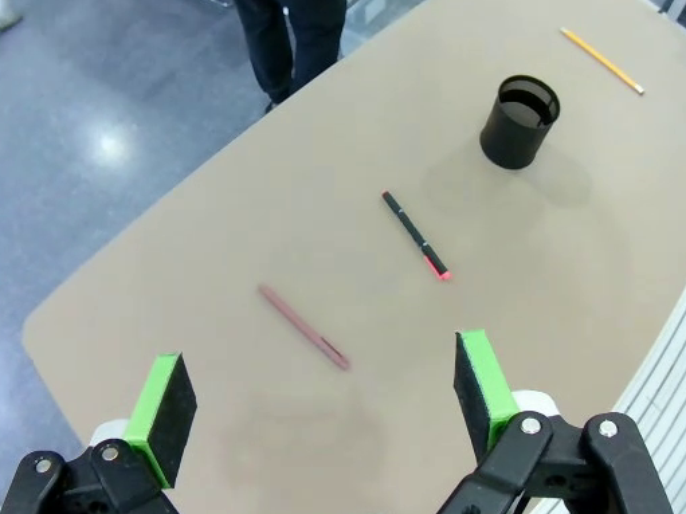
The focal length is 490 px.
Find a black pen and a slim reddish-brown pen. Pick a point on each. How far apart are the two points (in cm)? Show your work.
Black pen: at (439, 269), depth ~ 56.7 cm
Slim reddish-brown pen: at (317, 340), depth ~ 54.5 cm
Difference in the image plane ~ 16.5 cm
Depth difference = 56.7 - 54.5 = 2.2 cm
Straight-line distance = sqrt(difference in the image plane**2 + depth difference**2) = sqrt(16.5**2 + 2.2**2) = 16.6 cm
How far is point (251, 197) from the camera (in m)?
0.628
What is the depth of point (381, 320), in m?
0.553
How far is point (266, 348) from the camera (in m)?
0.547
